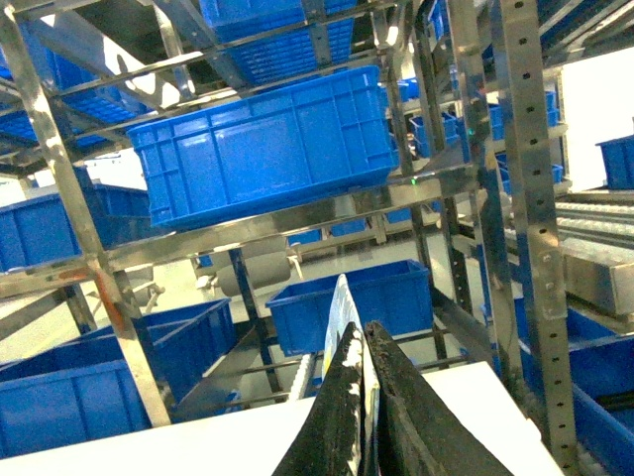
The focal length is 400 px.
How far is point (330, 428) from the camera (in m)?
0.065
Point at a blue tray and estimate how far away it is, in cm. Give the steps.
Position in the image: (309, 141)
Opposite edges: (146, 182), (384, 122)
Size in pixels = √((384 - 146)² + (182 - 122)²) = 245 px
Actual size ≈ 38.5 cm
Depth = focal length · actual size / size in pixels = 400 · 38.5 / 245 = 62.9 cm
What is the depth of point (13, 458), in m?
0.759
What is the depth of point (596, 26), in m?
1.075
